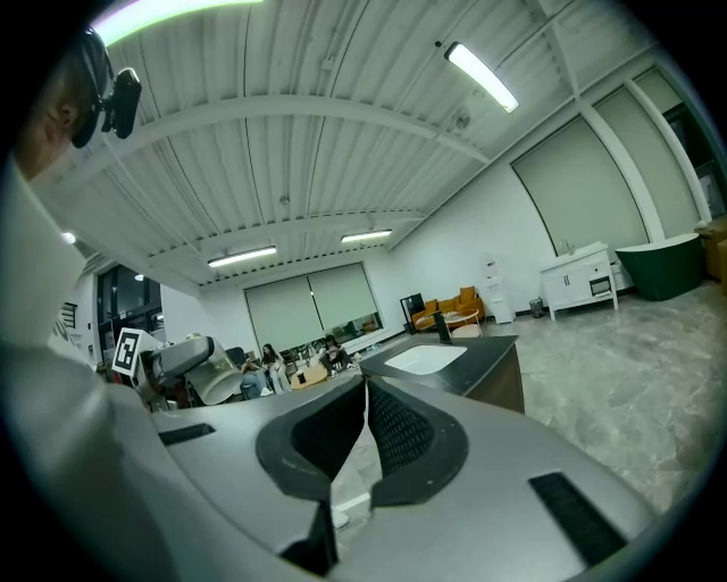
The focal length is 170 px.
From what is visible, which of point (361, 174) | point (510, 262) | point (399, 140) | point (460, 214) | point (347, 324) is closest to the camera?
point (399, 140)

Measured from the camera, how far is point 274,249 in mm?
2717

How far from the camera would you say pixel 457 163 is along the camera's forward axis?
2362 mm

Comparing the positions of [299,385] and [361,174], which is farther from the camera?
[361,174]

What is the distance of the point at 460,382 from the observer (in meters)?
0.482

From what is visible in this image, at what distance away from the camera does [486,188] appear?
2.511 meters

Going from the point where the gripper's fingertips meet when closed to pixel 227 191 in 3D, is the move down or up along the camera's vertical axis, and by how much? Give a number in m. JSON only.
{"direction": "up", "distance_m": 1.250}

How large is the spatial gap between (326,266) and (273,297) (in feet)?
5.512

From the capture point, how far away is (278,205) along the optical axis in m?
2.210

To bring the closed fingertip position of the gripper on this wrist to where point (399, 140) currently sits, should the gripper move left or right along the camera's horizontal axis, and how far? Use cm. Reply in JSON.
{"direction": "right", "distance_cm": 41.9}

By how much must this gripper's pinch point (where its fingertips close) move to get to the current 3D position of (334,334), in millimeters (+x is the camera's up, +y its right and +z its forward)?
(-1141, -865, 4446)

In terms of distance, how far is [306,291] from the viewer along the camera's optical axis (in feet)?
14.852

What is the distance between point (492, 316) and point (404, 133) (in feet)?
11.670

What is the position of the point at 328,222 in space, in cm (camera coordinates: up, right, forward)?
(122.8, -67.1, 289.7)

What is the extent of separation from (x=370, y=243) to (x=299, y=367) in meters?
3.935

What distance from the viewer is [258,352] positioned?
12.184 feet

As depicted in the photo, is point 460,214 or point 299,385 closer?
point 299,385

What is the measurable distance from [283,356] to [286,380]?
45.80 inches

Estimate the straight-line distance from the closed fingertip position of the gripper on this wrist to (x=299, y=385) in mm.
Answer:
2247

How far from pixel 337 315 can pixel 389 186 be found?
3402 mm

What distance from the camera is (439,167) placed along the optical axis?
2.418 meters

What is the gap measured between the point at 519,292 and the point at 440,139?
2778 millimetres

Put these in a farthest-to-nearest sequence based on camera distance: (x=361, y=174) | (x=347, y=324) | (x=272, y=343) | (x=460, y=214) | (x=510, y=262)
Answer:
(x=347, y=324) > (x=272, y=343) > (x=460, y=214) > (x=510, y=262) > (x=361, y=174)

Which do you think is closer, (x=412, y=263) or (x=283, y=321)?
(x=283, y=321)

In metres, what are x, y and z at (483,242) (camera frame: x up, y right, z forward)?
(0.942, 2.272, 2.896)

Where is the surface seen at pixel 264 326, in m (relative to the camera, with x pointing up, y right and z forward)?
(-0.916, -2.622, 3.966)

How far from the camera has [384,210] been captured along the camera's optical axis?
3407mm
